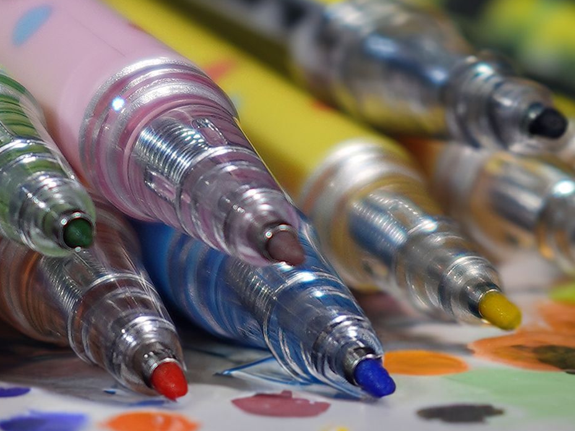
Question: In this picture, how far from the camera is the clear plastic pen barrel near x=418, y=75?
[A] 8.1 centimeters [B] 16.0 centimeters
Answer: [B] 16.0 centimeters

Question: Judging by the image, how wide do you think the blue pen barrel near x=268, y=304 is?
Answer: 1.0 centimeters.

Question: Measure the width of the clear plastic pen barrel near x=418, y=75 from the image.
Answer: 1.2 centimeters.

Question: Kindly provide the distance between the clear plastic pen barrel near x=418, y=75 and the blue pen barrel near x=268, y=304.
[A] 3.5 centimeters [B] 1.0 centimeters [C] 0.5 centimeters [D] 1.8 centimeters
Answer: [A] 3.5 centimeters

Question: How far does the camera sit from the blue pen barrel near x=268, y=304?
[A] 42.7 centimeters [B] 24.0 centimeters [C] 13.5 centimeters [D] 76.0 centimeters
Answer: [C] 13.5 centimeters

